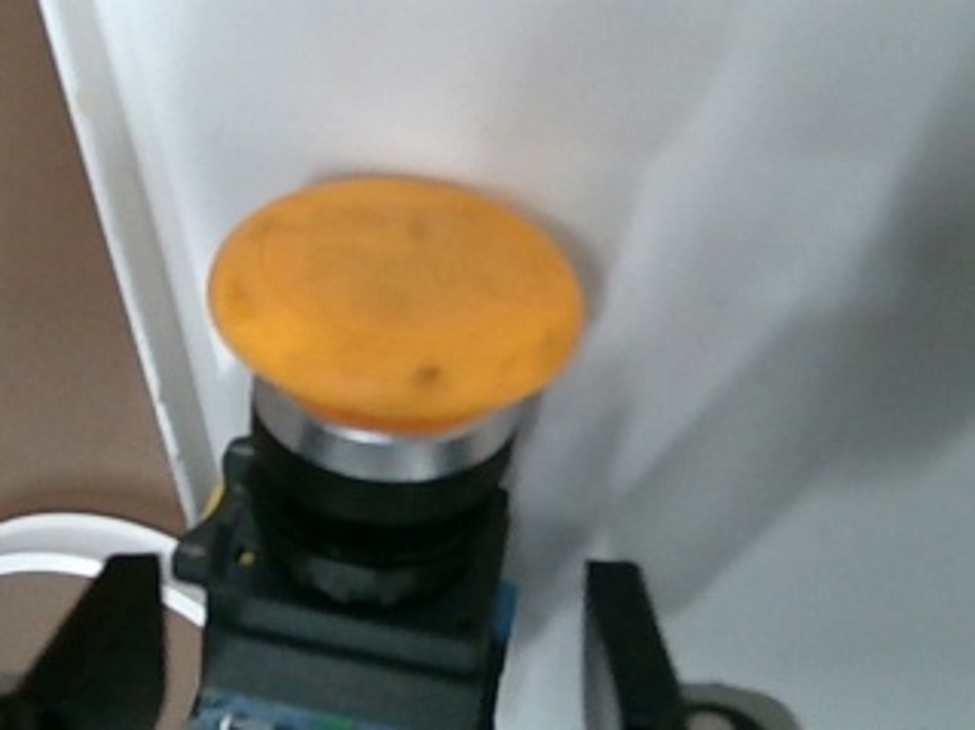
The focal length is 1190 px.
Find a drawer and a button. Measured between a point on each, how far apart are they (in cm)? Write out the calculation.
Drawer: pixel (848, 65), depth ≈ 12.3 cm
Button: pixel (386, 291), depth ≈ 12.9 cm
Difference across the image ≈ 5.4 cm
Depth difference = 12.9 − 12.3 = 0.6 cm
Distance = √(difference across the image² + depth difference²) = √(5.4² + 0.6²) = 5.4 cm
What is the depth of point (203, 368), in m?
0.166
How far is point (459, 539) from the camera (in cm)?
14.7
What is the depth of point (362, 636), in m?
0.147
